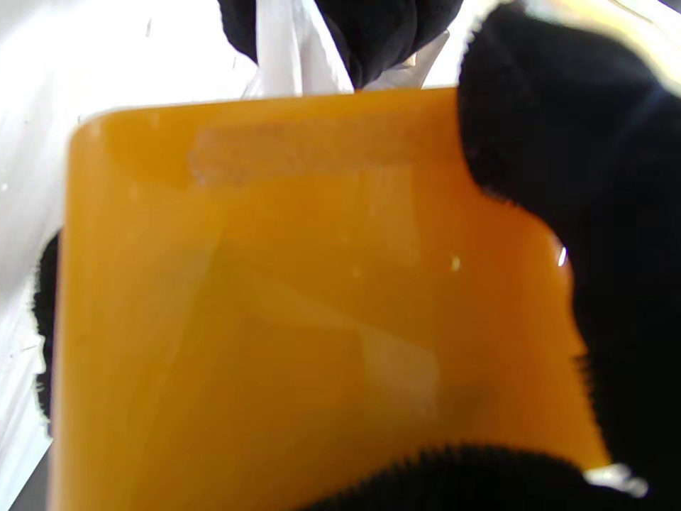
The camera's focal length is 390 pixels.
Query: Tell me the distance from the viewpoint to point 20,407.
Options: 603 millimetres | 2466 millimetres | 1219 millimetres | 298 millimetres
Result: 298 millimetres
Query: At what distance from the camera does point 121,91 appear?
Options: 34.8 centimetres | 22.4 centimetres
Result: 22.4 centimetres
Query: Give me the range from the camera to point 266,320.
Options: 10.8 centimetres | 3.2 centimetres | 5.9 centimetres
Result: 5.9 centimetres
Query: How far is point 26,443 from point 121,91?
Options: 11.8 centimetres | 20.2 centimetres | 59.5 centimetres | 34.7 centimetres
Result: 34.7 centimetres
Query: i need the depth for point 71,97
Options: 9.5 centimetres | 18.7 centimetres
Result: 18.7 centimetres
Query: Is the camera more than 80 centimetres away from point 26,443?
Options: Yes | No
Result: No
